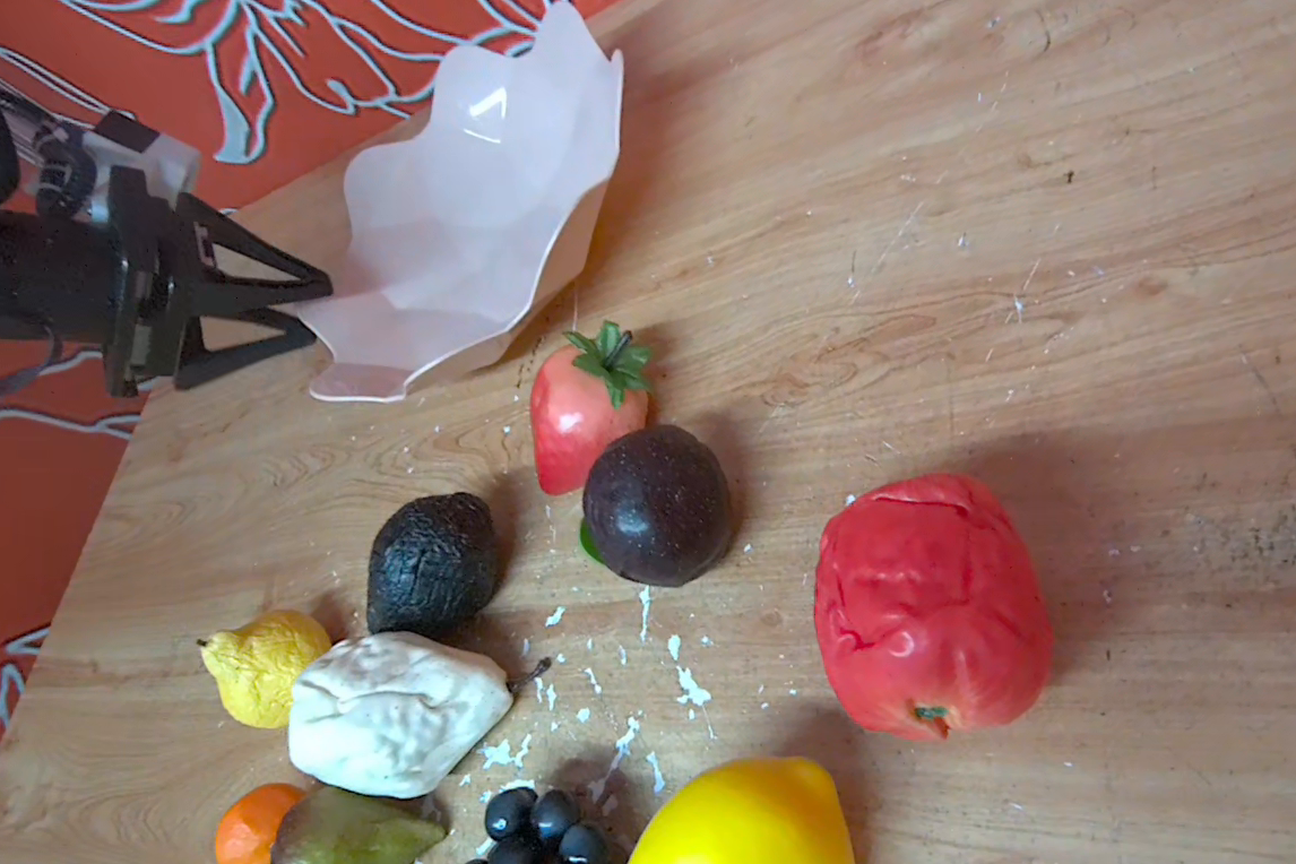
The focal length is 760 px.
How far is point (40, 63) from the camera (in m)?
0.675
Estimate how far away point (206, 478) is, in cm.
60.8
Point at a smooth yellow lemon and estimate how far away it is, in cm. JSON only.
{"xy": [260, 655], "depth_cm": 40.0}
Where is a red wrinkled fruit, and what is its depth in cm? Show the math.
Position in the image: (931, 612)
Opposite edges: (817, 635), (1038, 582)
Size in pixels = sqrt((1038 - 817)^2 + (635 - 582)^2) = 227 px
Real size: about 6.5 cm
Distance = focal length * real size / size in pixels = 760 * 6.5 / 227 = 21.8 cm
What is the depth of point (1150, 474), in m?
0.255
